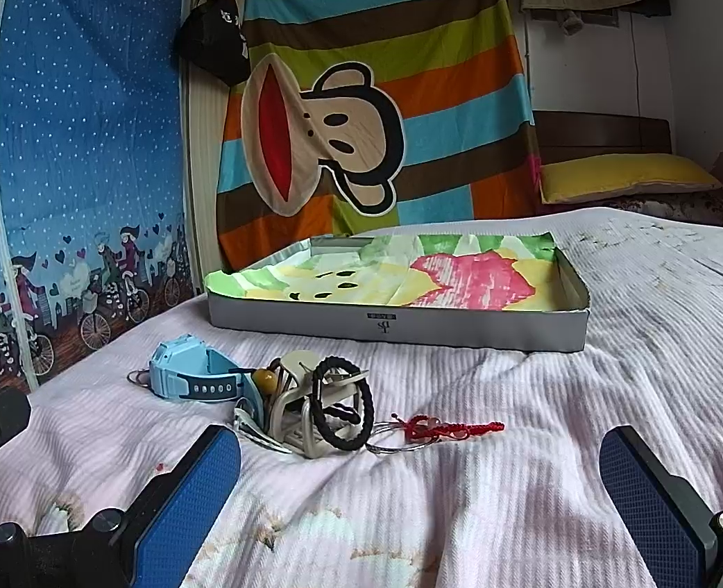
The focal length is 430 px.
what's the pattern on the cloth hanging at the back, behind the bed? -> it has colourful stripes with a big cartoon monkey face turned on its side.
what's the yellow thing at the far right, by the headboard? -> a pillow
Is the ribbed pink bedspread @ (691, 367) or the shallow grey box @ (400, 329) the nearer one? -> the ribbed pink bedspread
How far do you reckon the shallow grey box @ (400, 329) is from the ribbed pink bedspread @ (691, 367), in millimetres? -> approx. 224 mm
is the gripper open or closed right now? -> it's open, with the two jaws wide apart.
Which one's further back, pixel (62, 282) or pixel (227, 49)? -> pixel (227, 49)
